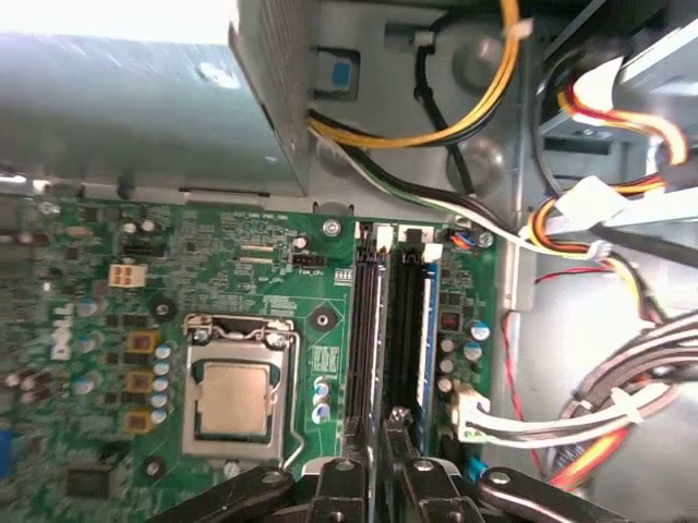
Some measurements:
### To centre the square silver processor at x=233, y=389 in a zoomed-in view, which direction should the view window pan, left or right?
Left.

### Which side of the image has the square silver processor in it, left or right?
Left.

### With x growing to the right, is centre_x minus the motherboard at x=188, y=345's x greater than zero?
Yes.

